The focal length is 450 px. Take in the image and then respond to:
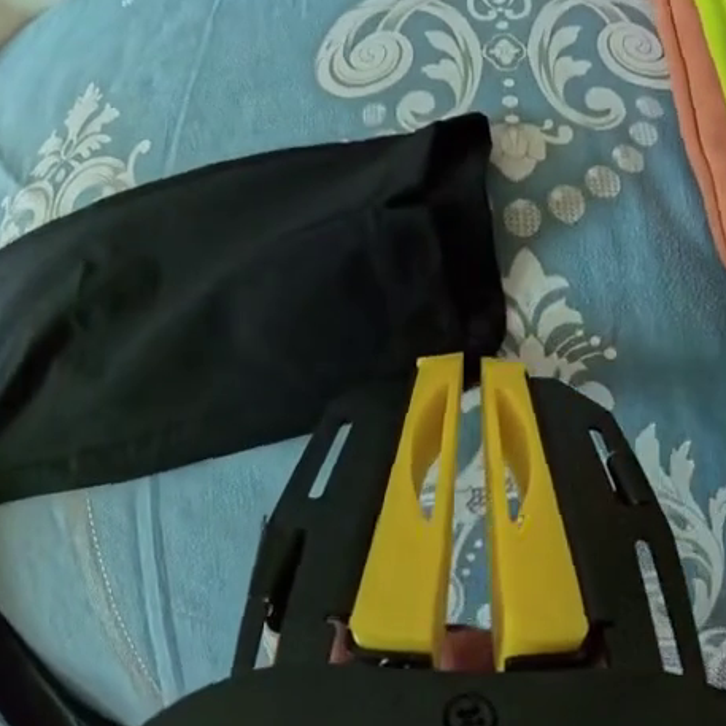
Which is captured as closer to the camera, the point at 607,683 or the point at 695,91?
the point at 607,683

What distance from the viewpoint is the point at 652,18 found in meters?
0.213

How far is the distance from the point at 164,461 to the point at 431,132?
0.256 meters

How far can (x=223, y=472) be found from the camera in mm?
260

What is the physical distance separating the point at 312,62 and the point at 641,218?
0.838 ft

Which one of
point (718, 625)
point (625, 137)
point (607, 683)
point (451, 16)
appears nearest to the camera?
point (607, 683)

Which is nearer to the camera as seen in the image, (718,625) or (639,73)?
(718,625)

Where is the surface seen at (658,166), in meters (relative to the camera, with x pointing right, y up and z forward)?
(0.160, 0.115, 0.199)

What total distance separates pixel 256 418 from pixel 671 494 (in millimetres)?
224

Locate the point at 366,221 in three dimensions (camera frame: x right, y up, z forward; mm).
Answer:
(0, 81, 251)

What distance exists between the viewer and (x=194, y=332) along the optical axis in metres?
0.279

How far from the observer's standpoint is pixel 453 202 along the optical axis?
0.230 metres

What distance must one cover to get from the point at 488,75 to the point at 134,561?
1.301 feet

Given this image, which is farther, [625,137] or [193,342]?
[193,342]

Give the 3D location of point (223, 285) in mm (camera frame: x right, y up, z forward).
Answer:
(-89, 48, 278)

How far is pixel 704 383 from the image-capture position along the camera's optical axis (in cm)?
17.5

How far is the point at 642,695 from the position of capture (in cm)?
3.8

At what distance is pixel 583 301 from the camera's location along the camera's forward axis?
0.203 metres

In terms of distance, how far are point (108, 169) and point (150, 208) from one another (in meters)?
0.092

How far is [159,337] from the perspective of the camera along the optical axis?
0.289m

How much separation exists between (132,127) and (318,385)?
0.309 meters

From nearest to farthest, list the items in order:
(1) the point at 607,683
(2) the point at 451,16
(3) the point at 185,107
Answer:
(1) the point at 607,683 → (2) the point at 451,16 → (3) the point at 185,107

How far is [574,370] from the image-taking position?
0.200 meters
